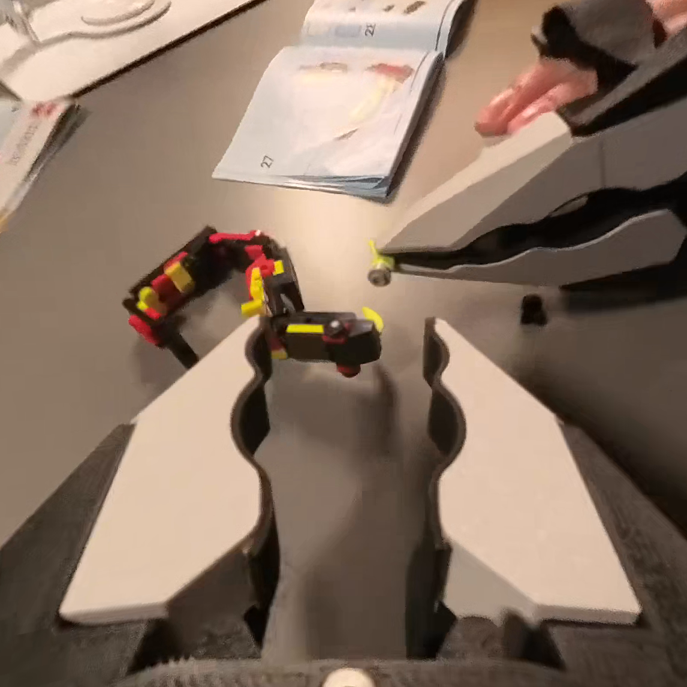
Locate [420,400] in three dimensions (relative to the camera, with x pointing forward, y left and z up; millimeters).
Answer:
(182, -30, -23)

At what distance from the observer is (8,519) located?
0.584 ft

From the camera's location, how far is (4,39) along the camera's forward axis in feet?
1.393

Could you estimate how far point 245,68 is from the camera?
35.1 centimetres

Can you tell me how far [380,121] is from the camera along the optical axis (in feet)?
0.903

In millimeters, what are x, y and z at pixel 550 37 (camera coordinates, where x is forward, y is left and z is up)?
(153, -64, 92)

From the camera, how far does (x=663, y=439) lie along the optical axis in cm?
16.0

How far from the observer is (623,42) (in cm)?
13.4

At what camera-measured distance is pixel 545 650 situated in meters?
0.059

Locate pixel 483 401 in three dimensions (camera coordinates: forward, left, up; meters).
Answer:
(0.098, -0.029, -0.013)

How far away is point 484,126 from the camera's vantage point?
165mm

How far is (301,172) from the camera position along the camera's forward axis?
0.882 feet
